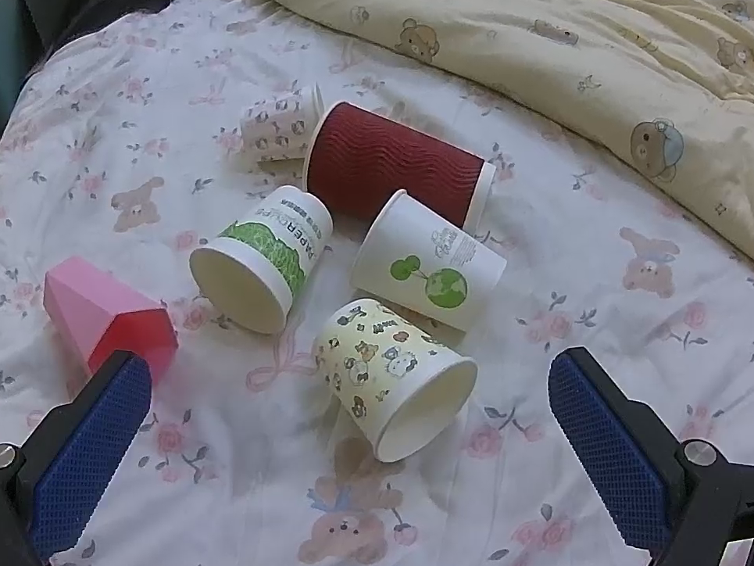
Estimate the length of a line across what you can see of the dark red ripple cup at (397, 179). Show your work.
Real size ≈ 13.0 cm
Endpoints: (310, 144), (480, 214)
Size in pixels = √((480 - 310)² + (214 - 144)²) = 184 px
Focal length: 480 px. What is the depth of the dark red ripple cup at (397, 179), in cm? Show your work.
Distance from the camera = focal length × real size / size in pixels = 480 × 13.0 / 184 = 33.9 cm
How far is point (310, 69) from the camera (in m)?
0.559
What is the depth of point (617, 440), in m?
0.073
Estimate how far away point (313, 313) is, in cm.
31.3
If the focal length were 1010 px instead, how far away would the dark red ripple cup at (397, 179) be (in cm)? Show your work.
Distance from the camera = focal length × real size / size in pixels = 1010 × 13.0 / 184 = 71.4 cm
